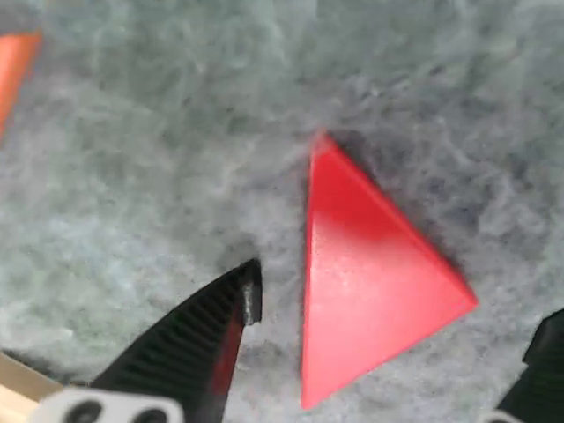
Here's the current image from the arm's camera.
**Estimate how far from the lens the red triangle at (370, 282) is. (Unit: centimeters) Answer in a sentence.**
From the viewpoint of this photo, the red triangle at (370, 282) is 11.5cm away.

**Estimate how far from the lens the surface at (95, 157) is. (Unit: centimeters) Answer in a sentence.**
From the viewpoint of this photo, the surface at (95, 157) is 10.6cm away.

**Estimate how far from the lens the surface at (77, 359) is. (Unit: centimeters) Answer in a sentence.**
From the viewpoint of this photo, the surface at (77, 359) is 14.7cm away.

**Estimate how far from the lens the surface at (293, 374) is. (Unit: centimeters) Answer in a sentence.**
From the viewpoint of this photo, the surface at (293, 374) is 14.4cm away.

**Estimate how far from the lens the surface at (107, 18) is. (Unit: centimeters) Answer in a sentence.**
From the viewpoint of this photo, the surface at (107, 18) is 9.0cm away.

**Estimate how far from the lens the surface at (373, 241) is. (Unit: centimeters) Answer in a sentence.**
From the viewpoint of this photo, the surface at (373, 241) is 10.9cm away.

